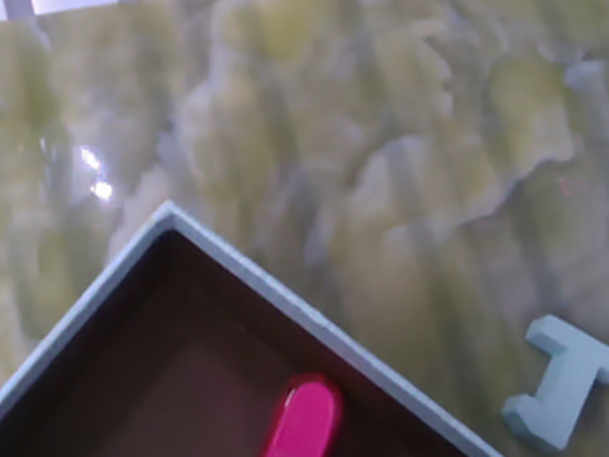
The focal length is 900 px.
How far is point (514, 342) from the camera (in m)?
0.320
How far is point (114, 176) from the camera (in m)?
0.314
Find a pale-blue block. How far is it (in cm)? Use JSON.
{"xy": [568, 382], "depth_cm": 30.3}
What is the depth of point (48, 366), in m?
0.242
